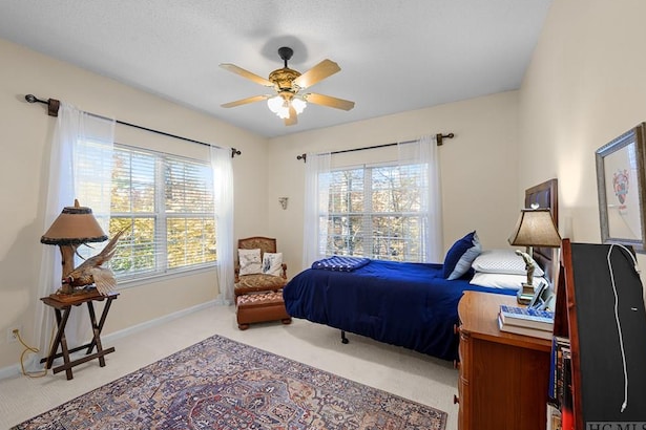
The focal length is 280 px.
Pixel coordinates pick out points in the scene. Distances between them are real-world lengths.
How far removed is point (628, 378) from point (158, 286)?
3.88 metres

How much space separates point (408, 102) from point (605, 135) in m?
2.55

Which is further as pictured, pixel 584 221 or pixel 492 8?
pixel 492 8

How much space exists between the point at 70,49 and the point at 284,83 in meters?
1.92

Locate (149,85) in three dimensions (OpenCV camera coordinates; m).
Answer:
(-1.93, -1.44, 3.05)

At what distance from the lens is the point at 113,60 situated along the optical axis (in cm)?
256

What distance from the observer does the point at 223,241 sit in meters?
4.04

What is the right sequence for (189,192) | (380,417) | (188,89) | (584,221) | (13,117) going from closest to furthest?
1. (584,221)
2. (380,417)
3. (13,117)
4. (188,89)
5. (189,192)

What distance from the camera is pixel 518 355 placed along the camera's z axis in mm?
1148

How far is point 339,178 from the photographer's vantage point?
172 inches

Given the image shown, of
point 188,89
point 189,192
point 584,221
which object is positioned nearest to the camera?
point 584,221

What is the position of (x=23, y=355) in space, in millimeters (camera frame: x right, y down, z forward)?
(-2560, 1200, 2313)

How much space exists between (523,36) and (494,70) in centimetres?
54

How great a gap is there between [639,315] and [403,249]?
10.2ft

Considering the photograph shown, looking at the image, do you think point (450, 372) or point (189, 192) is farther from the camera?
point (189, 192)

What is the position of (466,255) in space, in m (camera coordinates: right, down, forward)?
(1.30, 0.37, 2.50)

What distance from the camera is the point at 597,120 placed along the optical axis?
1288 millimetres

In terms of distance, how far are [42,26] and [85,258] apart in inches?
76.5

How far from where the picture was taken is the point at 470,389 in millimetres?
1210

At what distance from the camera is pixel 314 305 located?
2818 mm

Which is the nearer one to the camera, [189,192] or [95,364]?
[95,364]

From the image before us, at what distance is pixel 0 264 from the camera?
223 cm

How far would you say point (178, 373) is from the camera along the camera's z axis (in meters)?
2.30
